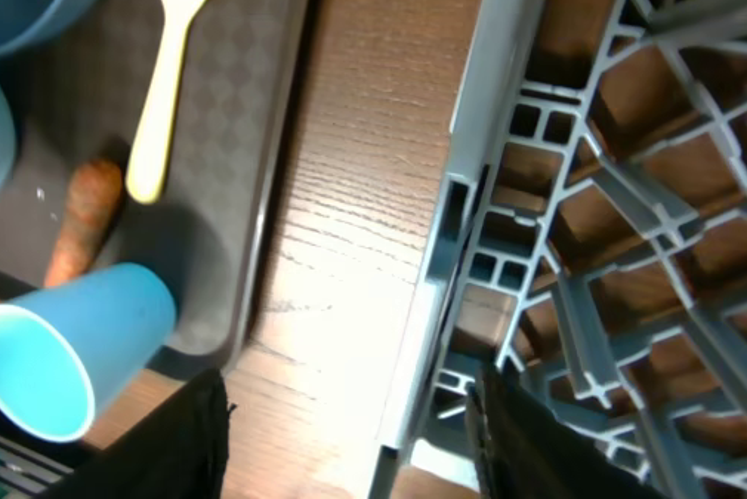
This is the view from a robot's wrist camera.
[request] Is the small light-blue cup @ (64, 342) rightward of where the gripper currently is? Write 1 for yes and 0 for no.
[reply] 0
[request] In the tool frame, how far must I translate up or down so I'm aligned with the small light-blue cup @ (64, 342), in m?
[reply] 0.068m down
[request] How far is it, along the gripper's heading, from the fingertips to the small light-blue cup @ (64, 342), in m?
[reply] 0.107m
